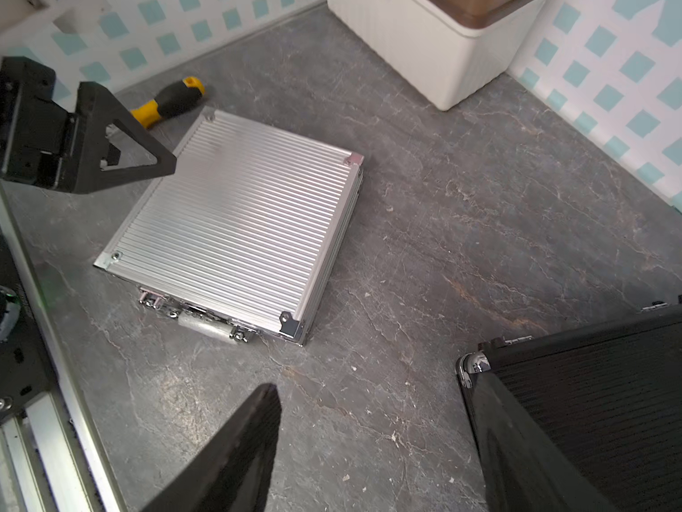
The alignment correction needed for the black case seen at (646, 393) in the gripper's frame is 25 cm right and 15 cm down.
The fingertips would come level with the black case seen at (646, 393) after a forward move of 12 cm.
